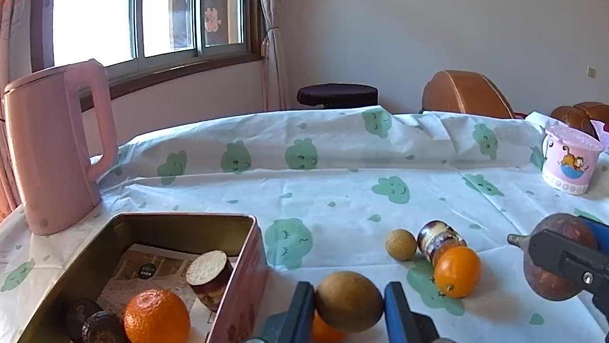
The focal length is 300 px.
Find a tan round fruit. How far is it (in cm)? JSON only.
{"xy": [349, 301], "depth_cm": 11.1}
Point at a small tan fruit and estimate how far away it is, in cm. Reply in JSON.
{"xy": [400, 243], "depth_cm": 23.6}
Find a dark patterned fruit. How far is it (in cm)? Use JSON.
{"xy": [440, 239], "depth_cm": 22.1}
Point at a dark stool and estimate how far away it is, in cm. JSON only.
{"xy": [337, 97], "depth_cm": 192.9}
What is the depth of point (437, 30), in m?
1.995
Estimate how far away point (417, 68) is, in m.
2.203
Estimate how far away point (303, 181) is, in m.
0.358
